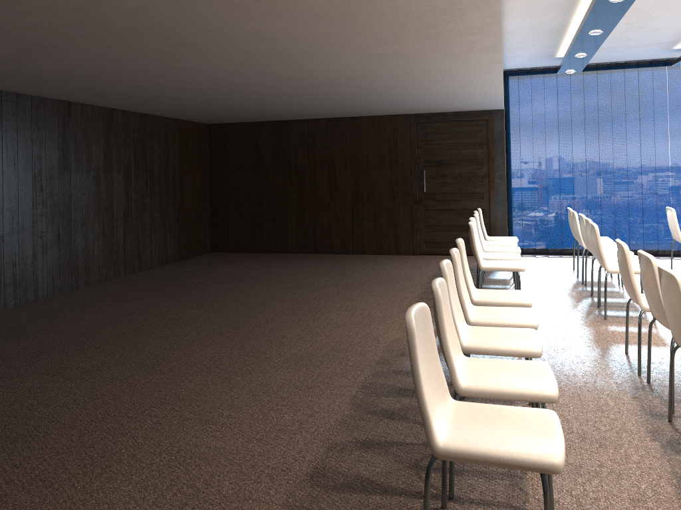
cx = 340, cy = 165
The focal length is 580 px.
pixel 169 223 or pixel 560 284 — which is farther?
pixel 169 223

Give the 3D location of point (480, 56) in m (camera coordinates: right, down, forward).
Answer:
(1.27, -0.98, 5.27)

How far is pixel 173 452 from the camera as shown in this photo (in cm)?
301

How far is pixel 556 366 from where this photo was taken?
4208mm

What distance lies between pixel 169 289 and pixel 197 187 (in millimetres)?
3480

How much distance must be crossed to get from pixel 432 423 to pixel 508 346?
1234mm

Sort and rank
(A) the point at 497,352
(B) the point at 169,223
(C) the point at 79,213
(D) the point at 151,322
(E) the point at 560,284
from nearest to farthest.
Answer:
(A) the point at 497,352 → (D) the point at 151,322 → (E) the point at 560,284 → (C) the point at 79,213 → (B) the point at 169,223

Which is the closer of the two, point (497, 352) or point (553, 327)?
point (497, 352)

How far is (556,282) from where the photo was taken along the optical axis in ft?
24.1

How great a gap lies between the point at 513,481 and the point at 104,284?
6.63 meters

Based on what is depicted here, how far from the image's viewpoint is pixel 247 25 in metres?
4.01

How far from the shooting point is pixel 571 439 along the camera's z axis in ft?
10.0

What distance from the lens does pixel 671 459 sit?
111 inches

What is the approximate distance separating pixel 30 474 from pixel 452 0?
11.1ft

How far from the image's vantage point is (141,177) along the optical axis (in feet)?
29.7

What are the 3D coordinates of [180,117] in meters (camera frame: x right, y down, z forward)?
(-2.70, -0.81, 9.85)

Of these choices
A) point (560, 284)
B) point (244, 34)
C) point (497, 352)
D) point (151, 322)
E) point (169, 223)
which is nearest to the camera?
point (497, 352)

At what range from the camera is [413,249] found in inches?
397

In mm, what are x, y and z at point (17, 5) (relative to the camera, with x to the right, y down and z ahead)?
(-1905, -942, 3439)

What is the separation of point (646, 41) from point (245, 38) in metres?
6.11

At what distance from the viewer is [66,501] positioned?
8.44ft

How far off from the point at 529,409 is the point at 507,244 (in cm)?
564

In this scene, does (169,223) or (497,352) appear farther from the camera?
(169,223)
